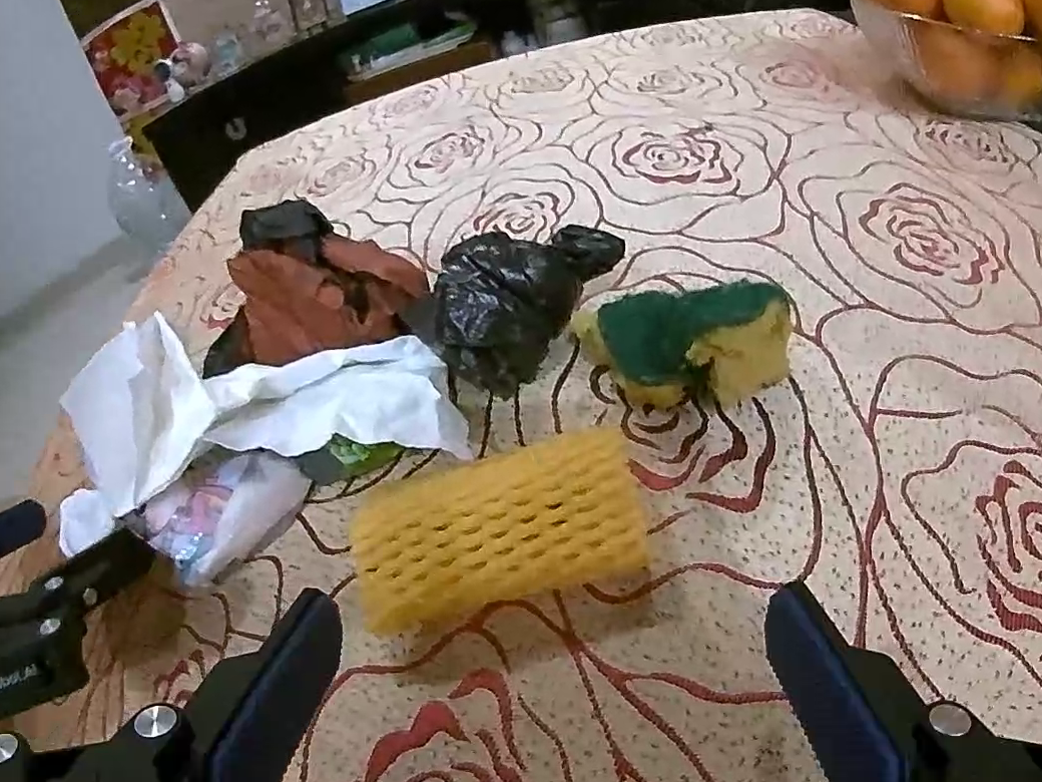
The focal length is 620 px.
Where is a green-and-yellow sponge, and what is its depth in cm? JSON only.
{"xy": [690, 340], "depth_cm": 16.2}
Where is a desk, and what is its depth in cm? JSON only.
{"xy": [1009, 337], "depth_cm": 17.4}
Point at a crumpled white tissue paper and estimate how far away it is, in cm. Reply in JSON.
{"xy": [278, 407], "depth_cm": 17.7}
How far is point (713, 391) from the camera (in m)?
0.17
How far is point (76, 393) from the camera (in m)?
0.15
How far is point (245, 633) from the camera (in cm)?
17.3
